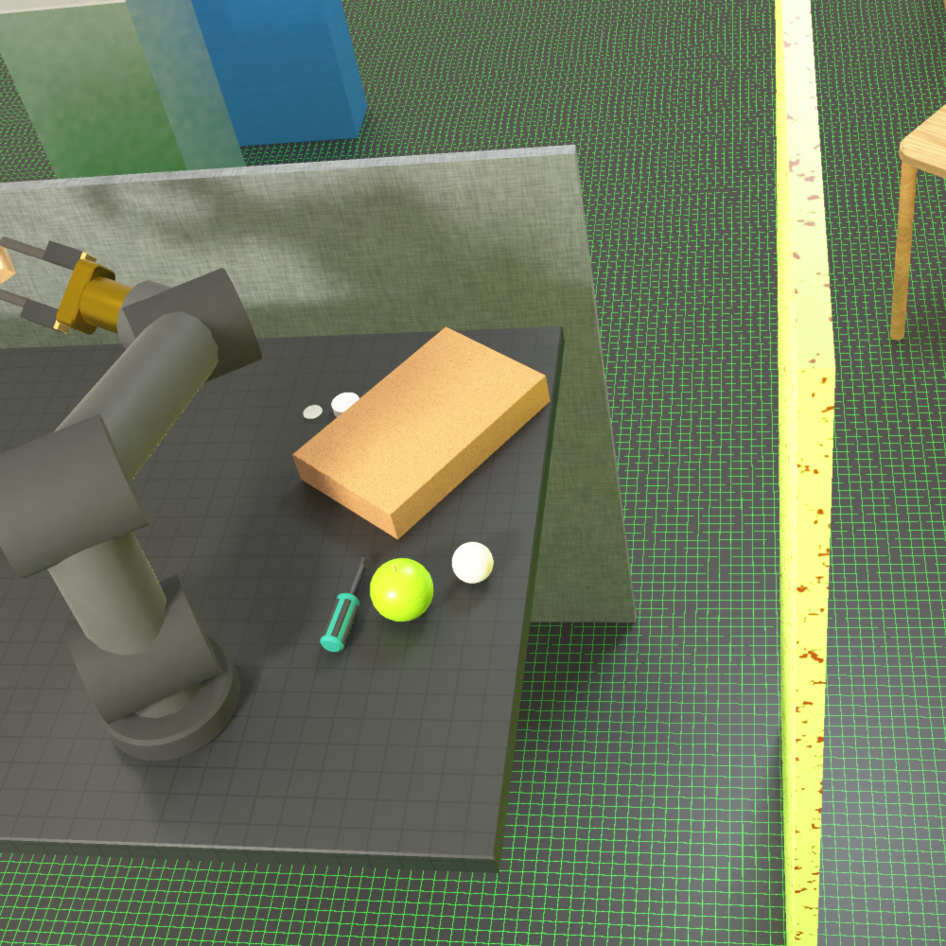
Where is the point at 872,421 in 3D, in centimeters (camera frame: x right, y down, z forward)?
(78.2, -10.1, 273.5)

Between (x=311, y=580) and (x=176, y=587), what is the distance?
0.205 meters

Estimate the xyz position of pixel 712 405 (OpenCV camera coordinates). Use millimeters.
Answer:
(487, -137, 2836)

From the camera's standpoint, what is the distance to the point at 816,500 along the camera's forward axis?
2.743 ft

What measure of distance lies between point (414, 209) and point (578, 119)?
186.6 centimetres

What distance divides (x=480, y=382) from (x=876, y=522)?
3.983ft

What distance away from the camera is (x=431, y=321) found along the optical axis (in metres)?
2.029

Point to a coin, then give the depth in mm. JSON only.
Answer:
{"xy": [312, 411], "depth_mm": 1685}

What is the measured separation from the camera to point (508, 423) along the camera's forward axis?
158.7 centimetres

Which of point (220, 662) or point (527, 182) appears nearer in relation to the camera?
point (220, 662)

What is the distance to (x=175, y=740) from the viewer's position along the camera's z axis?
1.349 m

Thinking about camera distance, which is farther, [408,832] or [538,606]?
[538,606]

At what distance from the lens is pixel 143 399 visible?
4.312ft

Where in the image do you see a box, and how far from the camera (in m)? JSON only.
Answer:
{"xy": [422, 430], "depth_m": 1.573}

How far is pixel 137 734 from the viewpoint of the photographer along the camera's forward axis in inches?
53.40

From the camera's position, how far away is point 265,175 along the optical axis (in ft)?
6.152

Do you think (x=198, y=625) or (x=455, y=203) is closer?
(x=198, y=625)

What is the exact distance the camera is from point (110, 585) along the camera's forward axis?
124.4 centimetres

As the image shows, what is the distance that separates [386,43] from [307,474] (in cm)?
278.0
